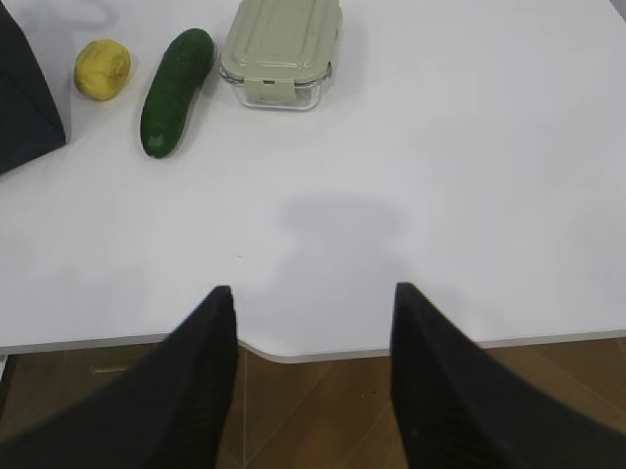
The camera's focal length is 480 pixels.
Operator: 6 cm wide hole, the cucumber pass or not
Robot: yes
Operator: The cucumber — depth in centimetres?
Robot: Somewhere near 45.4 cm.
